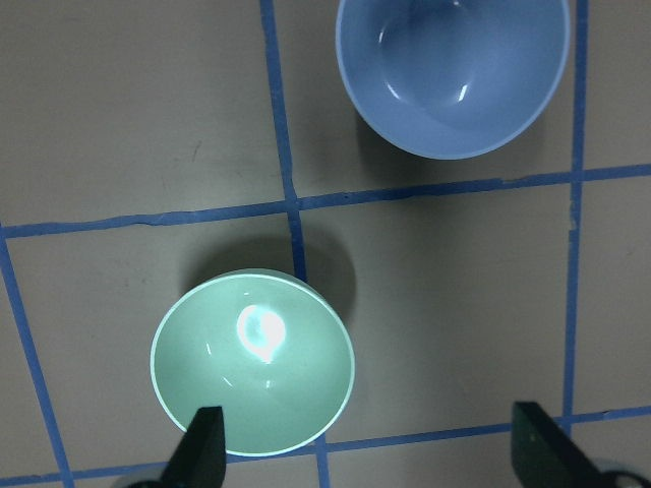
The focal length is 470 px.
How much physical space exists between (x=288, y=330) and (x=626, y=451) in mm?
366

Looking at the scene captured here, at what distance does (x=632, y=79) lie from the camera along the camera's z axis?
379mm

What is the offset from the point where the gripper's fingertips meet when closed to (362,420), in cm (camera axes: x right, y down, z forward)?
(2.0, 10.8, 28.8)

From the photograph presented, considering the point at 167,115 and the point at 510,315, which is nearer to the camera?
the point at 167,115

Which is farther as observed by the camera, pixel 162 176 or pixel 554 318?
pixel 554 318

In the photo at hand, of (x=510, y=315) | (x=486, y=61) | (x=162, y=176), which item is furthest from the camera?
(x=510, y=315)

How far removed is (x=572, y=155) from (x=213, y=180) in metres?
0.297

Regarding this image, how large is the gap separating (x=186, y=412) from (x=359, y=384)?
157mm

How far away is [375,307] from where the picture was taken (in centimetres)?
41.8

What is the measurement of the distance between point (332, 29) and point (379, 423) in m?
0.349

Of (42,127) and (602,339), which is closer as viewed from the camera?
(42,127)

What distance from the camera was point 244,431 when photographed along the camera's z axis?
38.1cm

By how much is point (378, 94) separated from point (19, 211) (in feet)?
0.984

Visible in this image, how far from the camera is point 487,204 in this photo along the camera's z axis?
0.399 m

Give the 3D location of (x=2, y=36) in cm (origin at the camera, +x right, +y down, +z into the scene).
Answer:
(-24.0, -15.5, 34.6)

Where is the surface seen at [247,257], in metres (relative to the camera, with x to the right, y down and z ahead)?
(-0.068, 0.010, 0.401)

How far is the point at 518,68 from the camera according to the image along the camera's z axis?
1.094 feet

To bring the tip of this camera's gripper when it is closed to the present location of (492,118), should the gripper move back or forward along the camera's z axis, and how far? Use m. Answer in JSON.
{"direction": "forward", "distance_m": 0.175}

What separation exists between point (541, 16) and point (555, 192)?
148mm

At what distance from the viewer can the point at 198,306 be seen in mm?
364

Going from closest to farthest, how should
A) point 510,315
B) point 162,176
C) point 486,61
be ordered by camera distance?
1. point 486,61
2. point 162,176
3. point 510,315

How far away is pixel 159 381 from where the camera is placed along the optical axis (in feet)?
1.137

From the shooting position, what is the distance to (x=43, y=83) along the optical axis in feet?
1.167

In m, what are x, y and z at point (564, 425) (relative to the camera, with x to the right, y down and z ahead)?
(0.231, 0.176, 0.461)

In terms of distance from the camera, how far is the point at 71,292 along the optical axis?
15.71 inches

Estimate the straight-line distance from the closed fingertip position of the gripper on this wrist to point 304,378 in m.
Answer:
0.253

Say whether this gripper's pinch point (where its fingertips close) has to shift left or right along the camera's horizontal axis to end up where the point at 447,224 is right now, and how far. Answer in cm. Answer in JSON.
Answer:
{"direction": "right", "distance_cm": 8.9}
